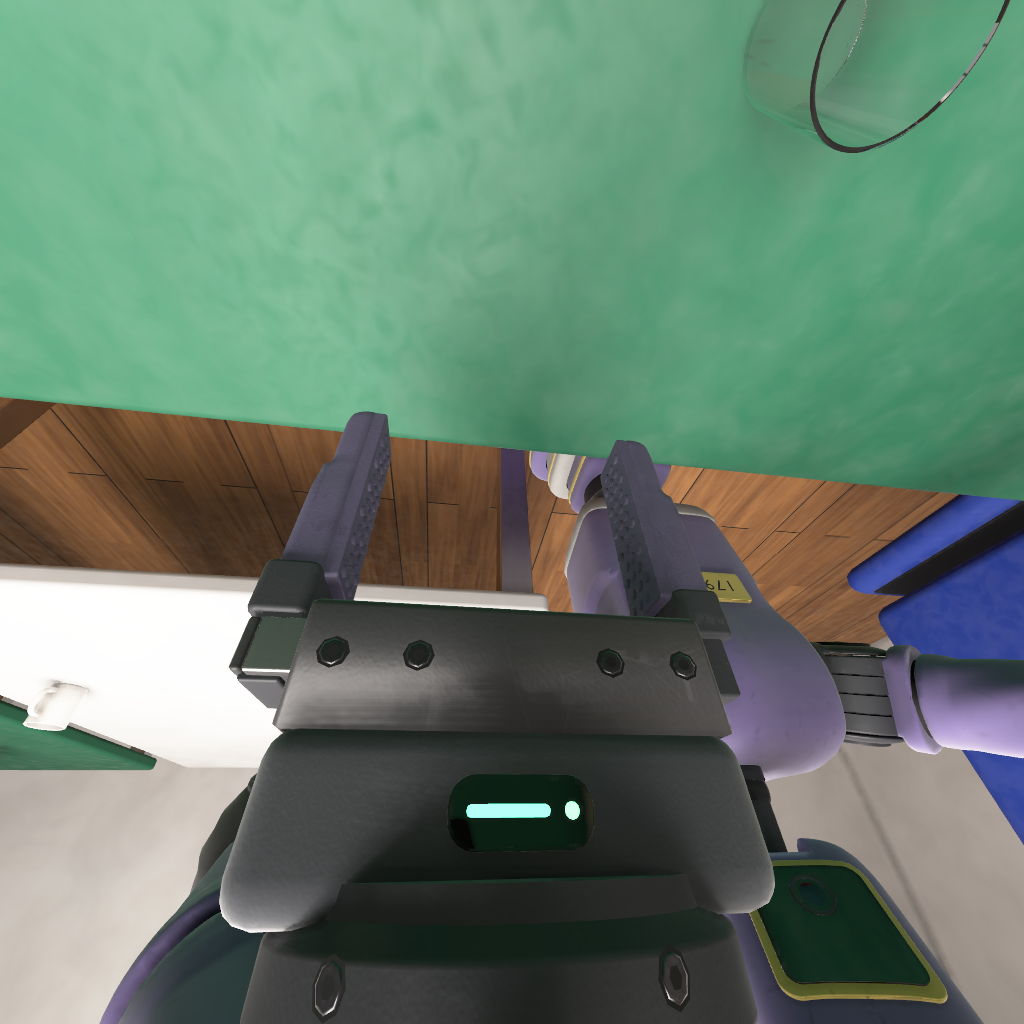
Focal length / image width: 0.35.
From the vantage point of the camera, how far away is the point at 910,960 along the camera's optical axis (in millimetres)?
213

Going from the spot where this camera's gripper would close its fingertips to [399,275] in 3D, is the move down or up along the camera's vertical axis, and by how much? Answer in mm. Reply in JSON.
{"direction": "up", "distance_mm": 157}

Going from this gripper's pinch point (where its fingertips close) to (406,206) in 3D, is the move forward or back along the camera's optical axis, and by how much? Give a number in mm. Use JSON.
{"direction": "forward", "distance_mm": 144}

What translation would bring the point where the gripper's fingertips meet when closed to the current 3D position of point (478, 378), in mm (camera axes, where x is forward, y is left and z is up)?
(242, 28, 101)

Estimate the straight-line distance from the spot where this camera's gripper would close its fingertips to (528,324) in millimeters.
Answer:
246

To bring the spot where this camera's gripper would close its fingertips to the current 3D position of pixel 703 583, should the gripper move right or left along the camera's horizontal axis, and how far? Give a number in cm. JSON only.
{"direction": "right", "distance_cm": 4.8}

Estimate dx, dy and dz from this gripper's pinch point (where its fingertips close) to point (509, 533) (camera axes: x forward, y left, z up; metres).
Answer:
(0.791, 0.003, -0.069)

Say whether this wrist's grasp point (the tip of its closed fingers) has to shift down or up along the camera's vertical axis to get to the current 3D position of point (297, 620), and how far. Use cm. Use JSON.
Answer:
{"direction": "down", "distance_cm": 4.0}

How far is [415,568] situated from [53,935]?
2424 millimetres

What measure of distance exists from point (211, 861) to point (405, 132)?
1.270 ft

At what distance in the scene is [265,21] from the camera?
21.2cm

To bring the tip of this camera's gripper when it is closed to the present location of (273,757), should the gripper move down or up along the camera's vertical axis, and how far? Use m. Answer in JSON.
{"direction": "down", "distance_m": 0.052}

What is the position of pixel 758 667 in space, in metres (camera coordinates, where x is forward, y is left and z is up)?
(0.358, -0.217, -0.137)

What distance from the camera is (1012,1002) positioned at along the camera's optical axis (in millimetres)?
2056

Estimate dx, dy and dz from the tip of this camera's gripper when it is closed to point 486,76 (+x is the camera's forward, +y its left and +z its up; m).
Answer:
(0.100, 0.011, 0.224)

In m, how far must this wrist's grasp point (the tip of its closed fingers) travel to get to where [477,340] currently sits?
0.250

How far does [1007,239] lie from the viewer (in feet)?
0.967

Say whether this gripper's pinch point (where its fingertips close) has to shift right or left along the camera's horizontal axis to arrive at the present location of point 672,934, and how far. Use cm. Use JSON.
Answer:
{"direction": "right", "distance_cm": 2.0}

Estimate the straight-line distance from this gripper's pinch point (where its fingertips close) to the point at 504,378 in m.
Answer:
0.263

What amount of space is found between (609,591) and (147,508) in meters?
1.991
